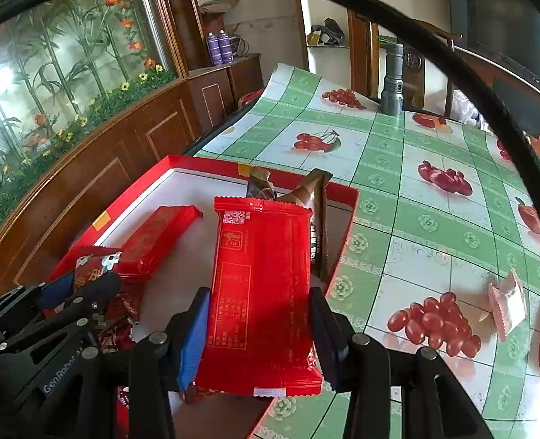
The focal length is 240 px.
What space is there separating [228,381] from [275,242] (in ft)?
0.25

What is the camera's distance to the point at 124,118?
2.627 ft

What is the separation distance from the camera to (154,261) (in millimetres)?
176

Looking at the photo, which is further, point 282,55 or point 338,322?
point 282,55

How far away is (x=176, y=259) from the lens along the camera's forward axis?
0.683ft

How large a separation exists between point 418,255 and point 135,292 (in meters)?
0.25

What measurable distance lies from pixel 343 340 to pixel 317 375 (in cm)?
4.1

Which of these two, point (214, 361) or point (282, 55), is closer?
point (214, 361)

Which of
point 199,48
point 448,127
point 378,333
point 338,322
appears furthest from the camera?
point 199,48

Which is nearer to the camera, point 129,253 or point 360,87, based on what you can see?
point 129,253

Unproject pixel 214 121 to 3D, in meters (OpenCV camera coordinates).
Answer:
(-0.322, -0.583, 1.301)

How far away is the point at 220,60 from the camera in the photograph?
1.14m

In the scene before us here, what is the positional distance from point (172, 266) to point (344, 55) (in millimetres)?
1395

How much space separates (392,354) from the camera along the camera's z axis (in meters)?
0.07

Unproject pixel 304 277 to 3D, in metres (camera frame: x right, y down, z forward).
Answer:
(0.018, 0.030, 0.119)

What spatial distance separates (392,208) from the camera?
228mm

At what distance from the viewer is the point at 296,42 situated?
120.2 cm

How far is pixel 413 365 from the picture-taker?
0.203 ft

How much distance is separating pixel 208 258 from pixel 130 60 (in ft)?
3.83

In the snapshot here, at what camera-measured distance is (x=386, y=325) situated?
150 millimetres

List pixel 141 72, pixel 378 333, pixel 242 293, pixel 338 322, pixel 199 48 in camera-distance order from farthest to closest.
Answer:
pixel 199 48
pixel 141 72
pixel 378 333
pixel 242 293
pixel 338 322

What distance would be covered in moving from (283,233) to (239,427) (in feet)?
0.43

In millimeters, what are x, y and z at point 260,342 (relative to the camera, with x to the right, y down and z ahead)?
(-4, 57, 101)
